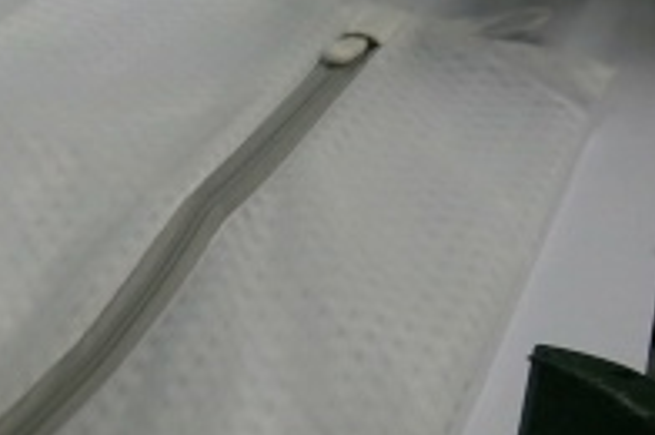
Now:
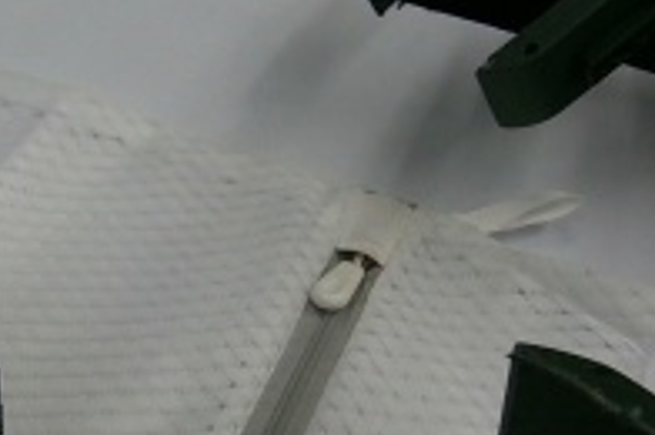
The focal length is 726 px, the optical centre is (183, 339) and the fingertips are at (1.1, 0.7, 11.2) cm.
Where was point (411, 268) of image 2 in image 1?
[405, 49]
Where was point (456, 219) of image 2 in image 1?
[447, 22]
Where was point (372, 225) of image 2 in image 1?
[377, 18]
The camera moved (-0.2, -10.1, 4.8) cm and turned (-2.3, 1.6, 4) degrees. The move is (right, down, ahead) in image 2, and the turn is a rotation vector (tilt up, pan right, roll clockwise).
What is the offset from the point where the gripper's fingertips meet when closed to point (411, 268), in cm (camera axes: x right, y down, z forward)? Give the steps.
Same point in image 1: (405, 49)
Lens distortion: small
Corrected for the turn = (405, 49) rotated by (2.3, -1.6, -4) degrees = (365, 3)
Parallax in y = 3 - 268 = -265 px
Pixels from centre = 3 - 339 = -336 px
Depth = (focal length * move down - pixels from centre * move ahead) / parallax = (726 * (-10.1) - (-336) * 4.8) / (-265) = (-7332.6 - (-1612.8)) / (-265) = -5719.8 / (-265) = 21.6 cm
Right of the camera = (x - centre x) * depth / focal length = (411 - 183) * 21.6 / 726 = 6.8 cm
Down from the camera = (y - centre y) * depth / focal length = (268 - 339) * 21.6 / 726 = -2.1 cm
From the fingertips = (right, down, depth) - fingertips = (6.8, -2.1, 21.6) - (1.1, 0.7, 11.2) = (5.7, -2.8, 10.4) cm
Between the fingers? no
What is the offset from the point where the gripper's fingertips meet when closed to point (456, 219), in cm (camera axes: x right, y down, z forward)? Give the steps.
Same point in image 1: (447, 22)
Lens distortion: small
Corrected for the turn = (447, 22) rotated by (2.3, -1.6, -4) degrees = (405, -27)
Parallax in y = -27 - 219 = -246 px
Pixels from centre = -27 - 339 = -366 px
Depth = (focal length * move down - pixels from centre * move ahead) / parallax = (726 * (-10.1) - (-366) * 4.8) / (-246) = (-7332.6 - (-1756.8)) / (-246) = -5575.8 / (-246) = 22.7 cm
Right of the camera = (x - centre x) * depth / focal length = (456 - 183) * 22.7 / 726 = 8.5 cm
Down from the camera = (y - centre y) * depth / focal length = (219 - 339) * 22.7 / 726 = -3.8 cm
From the fingertips = (right, down, depth) - fingertips = (8.5, -3.8, 22.7) - (1.1, 0.7, 11.2) = (7.4, -4.5, 11.5) cm
Between the fingers? no
